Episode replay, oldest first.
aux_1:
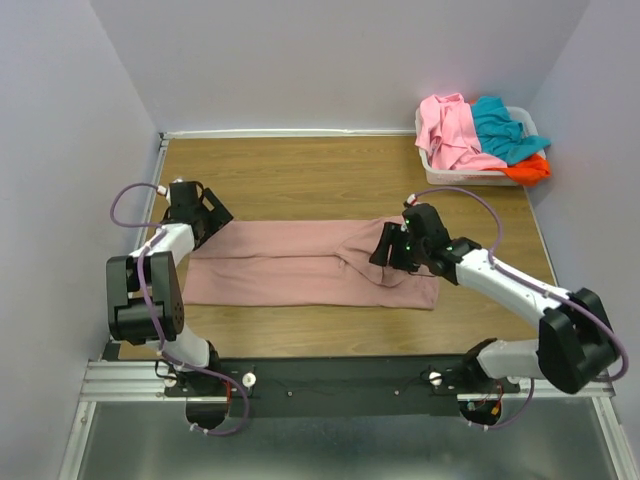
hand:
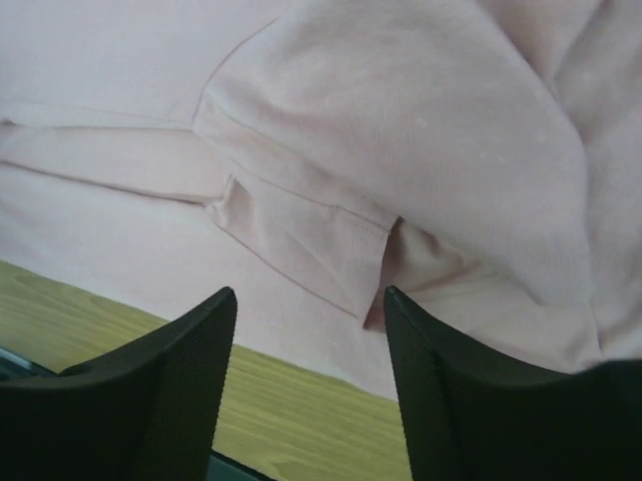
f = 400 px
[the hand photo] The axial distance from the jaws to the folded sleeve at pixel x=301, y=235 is 2.5 inches.
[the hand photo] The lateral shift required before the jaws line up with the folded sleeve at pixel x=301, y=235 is 0.2 inches to the left.
